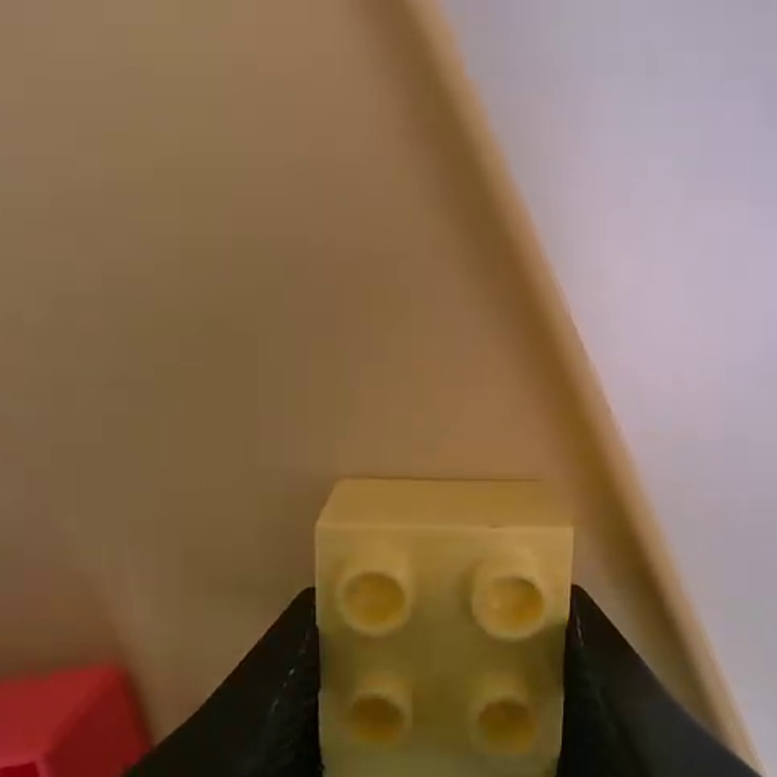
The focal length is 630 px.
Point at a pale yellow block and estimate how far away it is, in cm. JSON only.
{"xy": [442, 575], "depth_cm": 7.7}
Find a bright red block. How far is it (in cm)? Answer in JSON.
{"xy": [65, 724], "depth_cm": 8.6}
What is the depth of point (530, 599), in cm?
7.8
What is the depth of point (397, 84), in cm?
8.4
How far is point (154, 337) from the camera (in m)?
0.093
